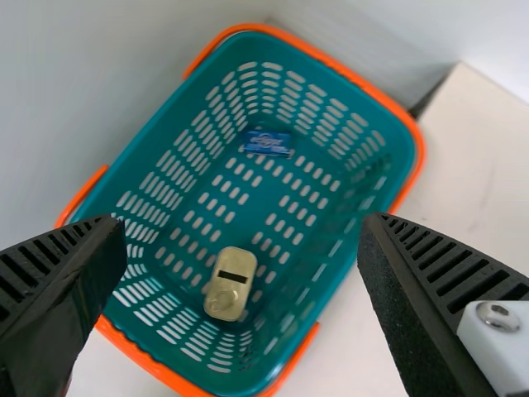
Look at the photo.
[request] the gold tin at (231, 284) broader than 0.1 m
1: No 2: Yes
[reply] 1
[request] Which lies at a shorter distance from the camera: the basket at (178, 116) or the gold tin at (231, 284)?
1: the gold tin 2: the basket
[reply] 2
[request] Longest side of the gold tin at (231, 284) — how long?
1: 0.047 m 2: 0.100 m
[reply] 2
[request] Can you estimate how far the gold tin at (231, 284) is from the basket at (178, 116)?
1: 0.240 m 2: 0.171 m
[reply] 1
